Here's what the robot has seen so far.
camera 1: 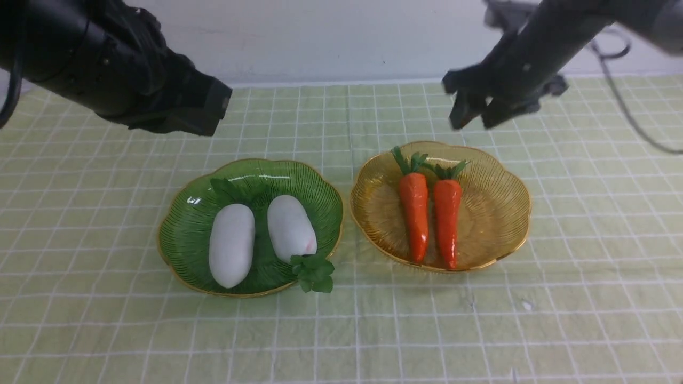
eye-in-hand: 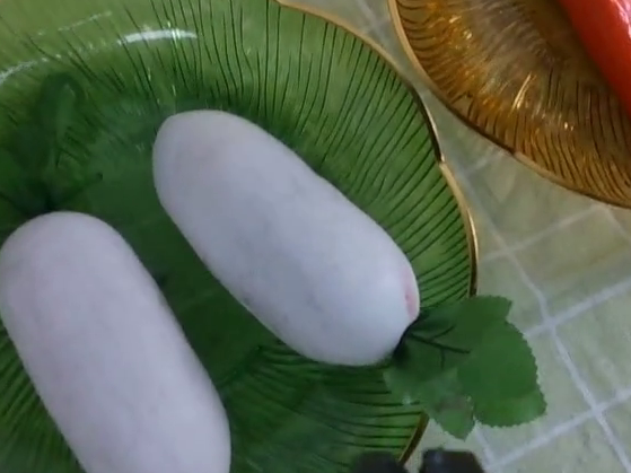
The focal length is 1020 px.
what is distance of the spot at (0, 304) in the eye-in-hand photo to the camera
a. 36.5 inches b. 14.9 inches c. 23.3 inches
b
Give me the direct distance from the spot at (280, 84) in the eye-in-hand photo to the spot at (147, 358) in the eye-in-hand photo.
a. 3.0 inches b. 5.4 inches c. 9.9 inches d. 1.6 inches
b
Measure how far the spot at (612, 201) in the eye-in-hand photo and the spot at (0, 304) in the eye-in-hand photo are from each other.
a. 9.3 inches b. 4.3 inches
a
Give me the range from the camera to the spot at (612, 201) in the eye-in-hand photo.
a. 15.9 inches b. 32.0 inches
a
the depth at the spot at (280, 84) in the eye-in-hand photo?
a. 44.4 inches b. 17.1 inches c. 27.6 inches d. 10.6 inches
b
